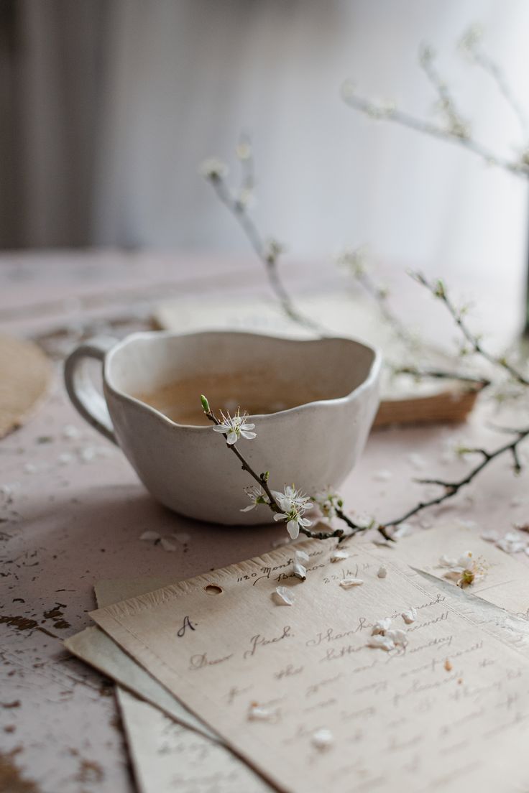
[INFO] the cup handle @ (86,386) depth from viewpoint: 22.0 inches
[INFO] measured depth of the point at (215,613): 17.6 inches
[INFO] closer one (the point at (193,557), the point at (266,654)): the point at (266,654)
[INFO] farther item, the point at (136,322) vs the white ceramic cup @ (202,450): the point at (136,322)
